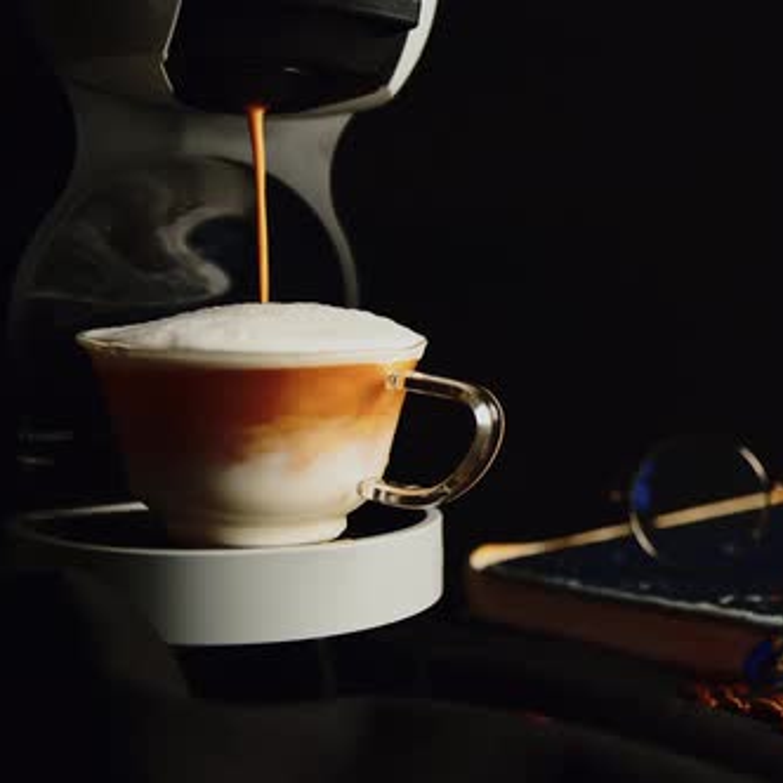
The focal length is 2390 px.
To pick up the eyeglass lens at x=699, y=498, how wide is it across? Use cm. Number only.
5

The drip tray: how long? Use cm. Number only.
13

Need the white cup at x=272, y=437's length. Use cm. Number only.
11

